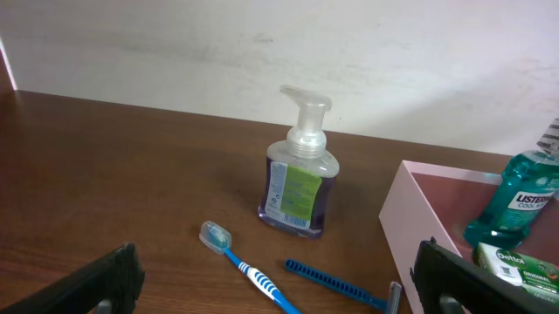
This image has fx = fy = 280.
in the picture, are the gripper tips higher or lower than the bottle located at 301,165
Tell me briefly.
The gripper tips are lower in the picture.
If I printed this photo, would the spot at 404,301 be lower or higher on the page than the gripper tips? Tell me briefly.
The spot at 404,301 is lower in the photo.
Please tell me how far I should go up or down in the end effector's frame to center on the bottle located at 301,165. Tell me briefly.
It's 6.7 cm down in the gripper's frame.
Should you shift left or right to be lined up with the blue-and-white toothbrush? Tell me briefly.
Should be left.
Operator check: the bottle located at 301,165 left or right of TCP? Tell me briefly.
Right.
